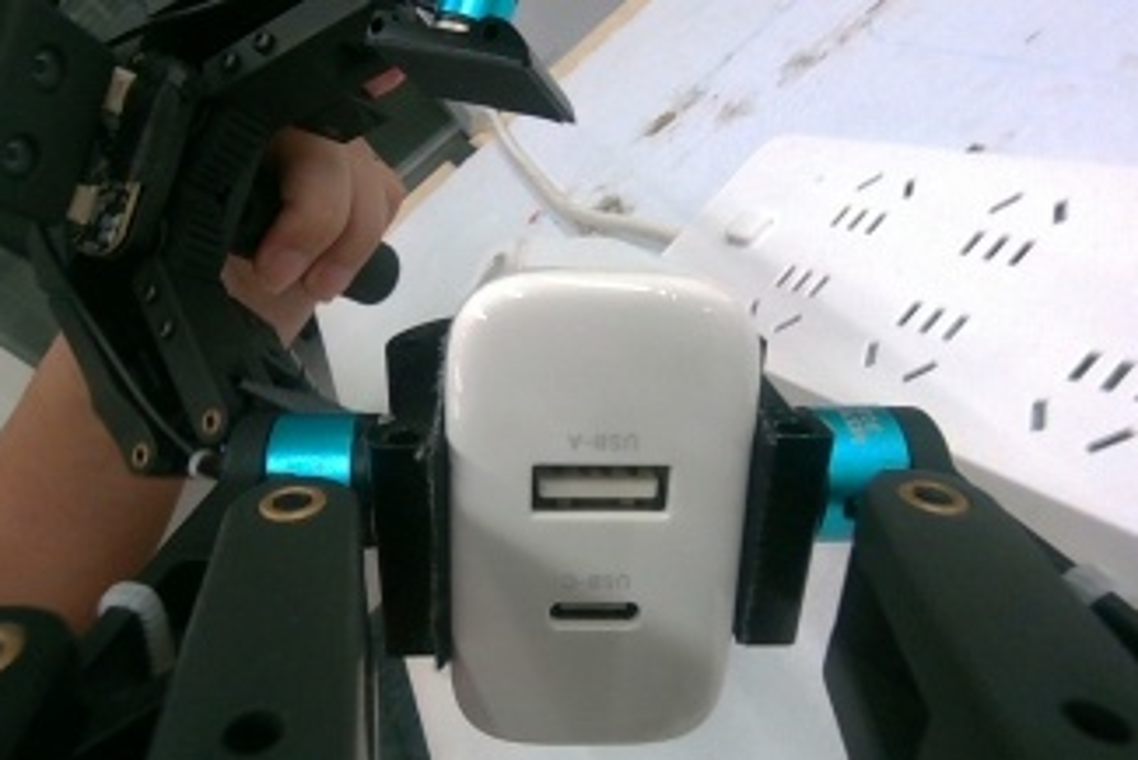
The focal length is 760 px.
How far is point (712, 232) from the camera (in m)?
0.26
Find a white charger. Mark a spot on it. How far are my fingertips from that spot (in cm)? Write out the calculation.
Where the fingertips would meet: at (566, 463), depth: about 11.2 cm
White charger: at (600, 527), depth: about 9.0 cm
Ahead = object depth - fingertip depth = 9.0 - 11.2 = -2.2 cm
Right of the fingertips: about 0.2 cm
Down from the fingertips: about 0.6 cm
Straight-line distance = sqrt(ahead^2 + right^2 + down^2) = sqrt((-2.2)^2 + 0.2^2 + 0.6^2) = 2.3 cm
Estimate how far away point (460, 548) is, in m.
0.09
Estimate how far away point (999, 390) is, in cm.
16.8
